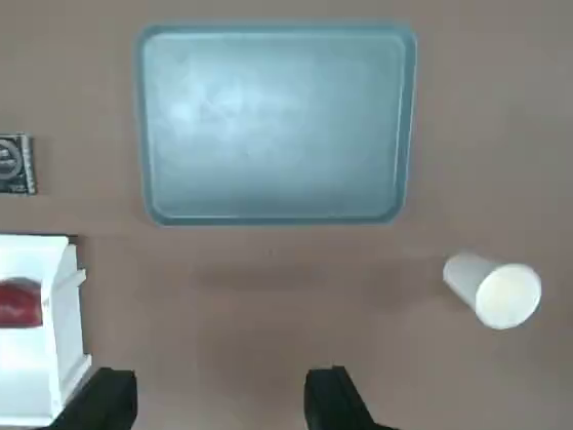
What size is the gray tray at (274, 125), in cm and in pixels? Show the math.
True span ≈ 35.3 cm
Edge pixels: (140, 125), (410, 125)
Apparent span = 410 - 140 = 270 px
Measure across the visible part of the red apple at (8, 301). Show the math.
True span ≈ 6.3 cm
Edge pixels: (8, 279), (8, 327)
Apparent span = 327 - 279 = 48 px
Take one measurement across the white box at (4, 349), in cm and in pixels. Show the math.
True span ≈ 24.0 cm
Edge pixels: (4, 235), (4, 424)
Apparent span = 424 - 235 = 189 px
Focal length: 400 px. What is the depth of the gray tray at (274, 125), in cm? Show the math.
Depth = focal length * true span / apparent span = 400 * 35.3 / 270 = 52.3 cm
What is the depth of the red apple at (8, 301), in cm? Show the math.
Depth = focal length * true span / apparent span = 400 * 6.3 / 48 = 52.5 cm
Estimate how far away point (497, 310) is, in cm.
45.0
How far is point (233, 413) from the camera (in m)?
0.623
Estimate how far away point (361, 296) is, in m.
0.578
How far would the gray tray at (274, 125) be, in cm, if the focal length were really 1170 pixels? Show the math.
Depth = focal length * true span / apparent span = 1170 * 35.3 / 270 = 153.0 cm
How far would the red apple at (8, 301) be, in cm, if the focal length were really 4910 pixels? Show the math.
Depth = focal length * true span / apparent span = 4910 * 6.3 / 48 = 644.4 cm
